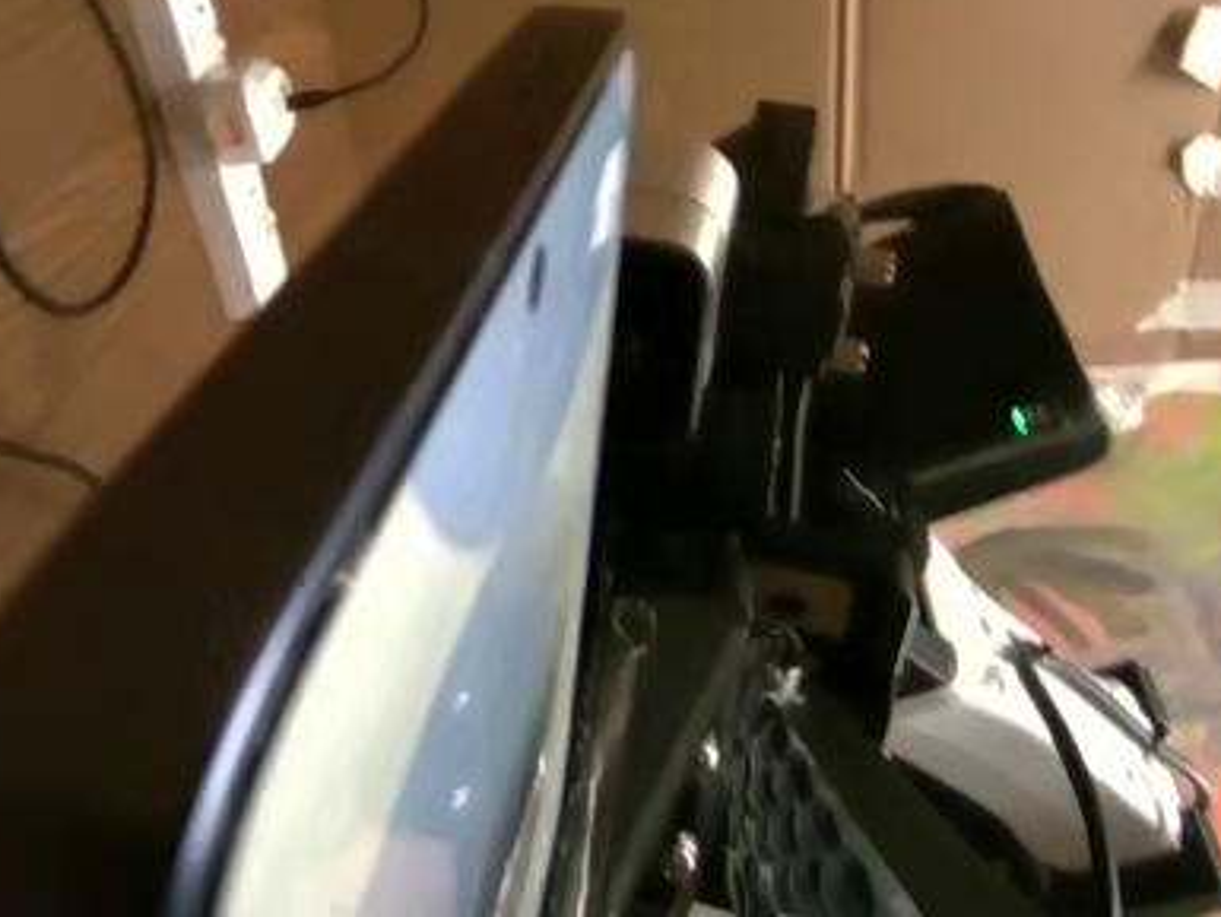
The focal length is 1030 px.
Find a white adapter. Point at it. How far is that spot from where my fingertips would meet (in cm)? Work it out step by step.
Where the fingertips would meet: at (499, 712), depth ≈ 9.5 cm
White adapter: at (229, 112), depth ≈ 54.9 cm
Ahead = object depth - fingertip depth = 54.9 - 9.5 = 45.4 cm
Right of the fingertips ≈ -14.9 cm
Down from the fingertips ≈ -15.9 cm
Distance = √(ahead² + right² + down²) = √(45.4² + (-14.9)² + (-15.9)²) = 50.4 cm
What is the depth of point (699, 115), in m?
0.894
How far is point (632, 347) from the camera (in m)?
0.145
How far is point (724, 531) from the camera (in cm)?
17.1
